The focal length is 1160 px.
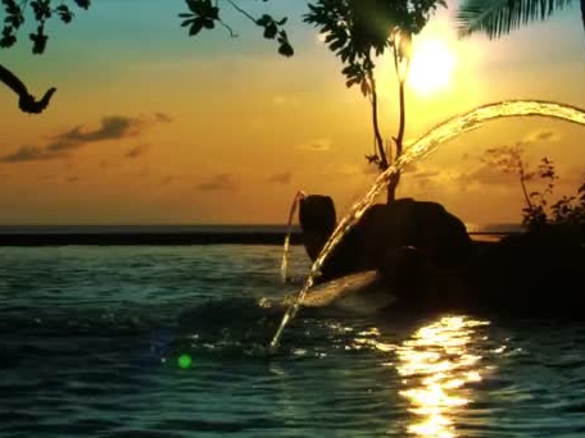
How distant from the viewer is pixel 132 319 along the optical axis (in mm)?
15780

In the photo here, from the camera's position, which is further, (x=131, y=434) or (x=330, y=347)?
(x=330, y=347)

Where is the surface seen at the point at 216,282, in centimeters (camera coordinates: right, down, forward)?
(-151, 126, 2314)

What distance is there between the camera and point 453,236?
21893 millimetres

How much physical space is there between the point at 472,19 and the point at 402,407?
1908 cm

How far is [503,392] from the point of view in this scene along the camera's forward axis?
9.40 m

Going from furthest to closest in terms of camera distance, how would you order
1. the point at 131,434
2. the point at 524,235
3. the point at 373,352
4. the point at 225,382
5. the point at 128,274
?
the point at 128,274 → the point at 524,235 → the point at 373,352 → the point at 225,382 → the point at 131,434

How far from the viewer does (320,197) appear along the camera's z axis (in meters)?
25.6

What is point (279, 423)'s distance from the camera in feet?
26.6

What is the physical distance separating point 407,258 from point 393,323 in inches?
93.0

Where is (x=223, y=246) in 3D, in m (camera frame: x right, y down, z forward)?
(-2.40, 0.96, 40.74)

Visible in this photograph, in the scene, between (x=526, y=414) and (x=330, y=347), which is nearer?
(x=526, y=414)

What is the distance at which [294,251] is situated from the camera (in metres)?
36.3

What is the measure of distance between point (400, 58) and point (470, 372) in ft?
71.9

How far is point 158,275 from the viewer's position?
82.2 feet

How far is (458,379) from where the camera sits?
10.2 metres

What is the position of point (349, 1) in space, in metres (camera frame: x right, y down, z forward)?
(0.57, -2.17, 11.60)

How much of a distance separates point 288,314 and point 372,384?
4804 millimetres

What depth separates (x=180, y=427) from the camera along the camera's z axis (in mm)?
7985

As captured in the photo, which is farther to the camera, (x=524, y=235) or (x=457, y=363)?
(x=524, y=235)

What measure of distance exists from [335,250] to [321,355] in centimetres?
1120

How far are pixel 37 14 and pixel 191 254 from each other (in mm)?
22754

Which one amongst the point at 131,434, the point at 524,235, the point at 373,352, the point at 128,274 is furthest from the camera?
the point at 128,274
